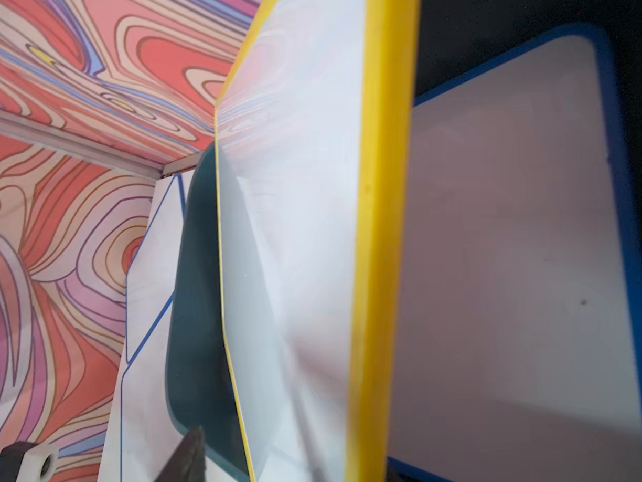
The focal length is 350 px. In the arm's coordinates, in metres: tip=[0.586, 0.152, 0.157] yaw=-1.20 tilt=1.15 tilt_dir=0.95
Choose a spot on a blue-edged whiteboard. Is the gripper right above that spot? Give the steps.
Blue-edged whiteboard: at (531, 423)
Where the gripper would land: (488, 430)
Offset right in the picture ~ 0.019 m
Offset up in the picture ~ 0.003 m
Picture right, in the arm's axes = (cos(yaw), sin(yaw)) = (cos(-1.20), sin(-1.20)) = (0.362, -0.932)
Picture up, in the arm's axes = (-sin(yaw), cos(yaw)) = (0.932, 0.362)
Move = offset right * picture right + offset up * picture up = 0.019 * (0.362, -0.932) + 0.003 * (0.932, 0.362) = (0.010, -0.017) m
New position = tip + move = (0.586, 0.152) + (0.010, -0.017) = (0.596, 0.135) m
Length of the move = sqrt(0.010**2 + (-0.017)**2) = 0.01972 m
Lined up (within 0.02 m)? 0.01972 < 0.02, so yes
